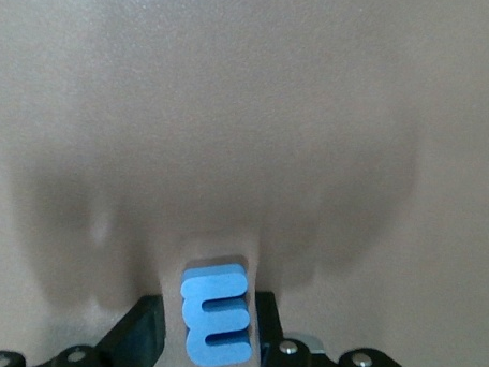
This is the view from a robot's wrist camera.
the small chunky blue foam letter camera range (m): 0.144
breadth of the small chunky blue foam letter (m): 0.023
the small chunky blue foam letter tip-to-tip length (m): 0.036
